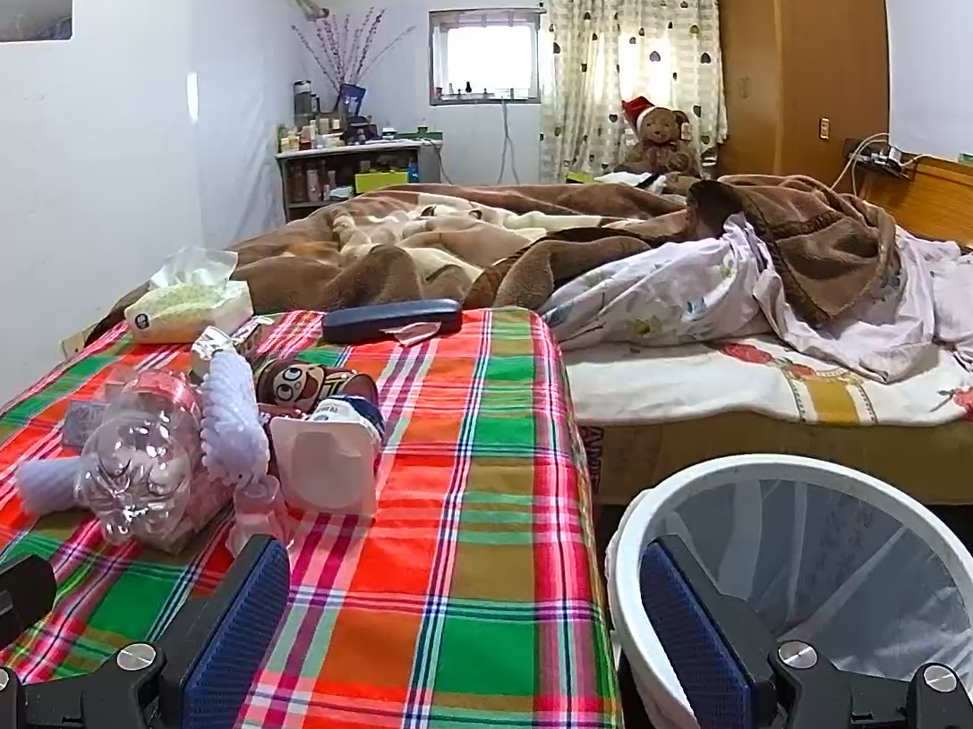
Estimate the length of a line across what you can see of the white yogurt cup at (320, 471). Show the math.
True size ≈ 6.8 cm
Opposite edges: (316, 513), (328, 400)
Size in the image = √((328 − 316)² + (513 − 400)²) = 114 px
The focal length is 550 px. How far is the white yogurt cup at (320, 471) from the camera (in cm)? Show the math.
Distance from the camera = focal length × true size / size in the image = 550 × 6.8 / 114 = 32.8 cm
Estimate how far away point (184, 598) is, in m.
0.250
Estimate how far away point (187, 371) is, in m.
0.515
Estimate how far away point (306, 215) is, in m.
2.518
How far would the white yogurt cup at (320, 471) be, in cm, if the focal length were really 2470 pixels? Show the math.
Distance from the camera = focal length × true size / size in the image = 2470 × 6.8 / 114 = 147.3 cm
